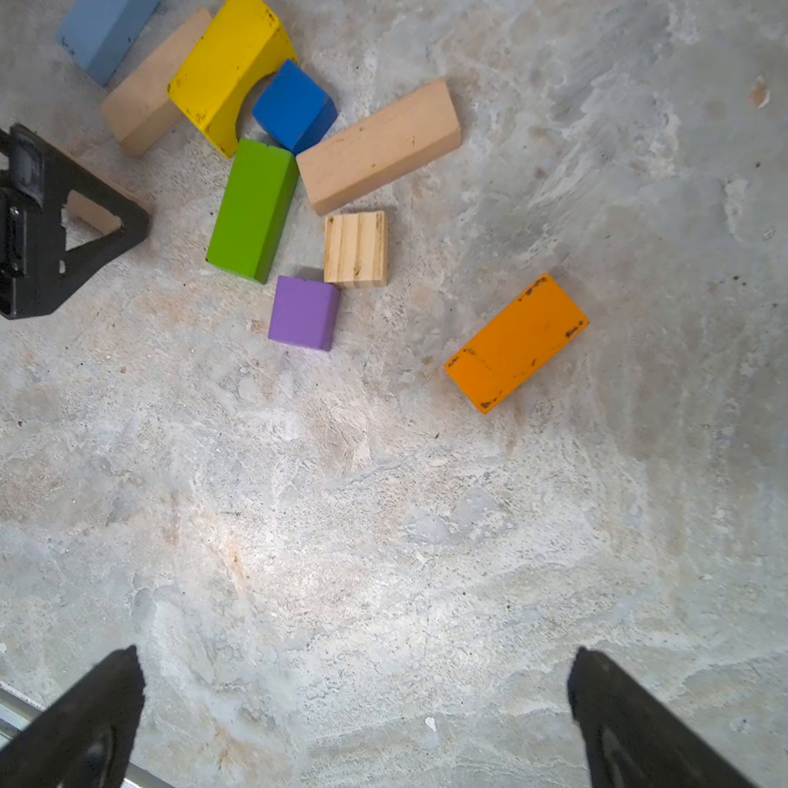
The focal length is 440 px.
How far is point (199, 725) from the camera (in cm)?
25.9
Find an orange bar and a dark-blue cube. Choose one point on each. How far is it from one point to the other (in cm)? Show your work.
Orange bar: pixel (540, 324), depth ~ 19.4 cm
Dark-blue cube: pixel (294, 110), depth ~ 21.4 cm
Offset across the image ~ 15.0 cm
Depth offset = 21.4 - 19.4 = 2.0 cm
Total distance = sqrt(offset across the image**2 + depth offset**2) = sqrt(15.0**2 + 2.0**2) = 15.1 cm
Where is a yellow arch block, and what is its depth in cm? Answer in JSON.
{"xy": [241, 50], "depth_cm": 20.5}
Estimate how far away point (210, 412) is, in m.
0.25
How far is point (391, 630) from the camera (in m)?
0.23
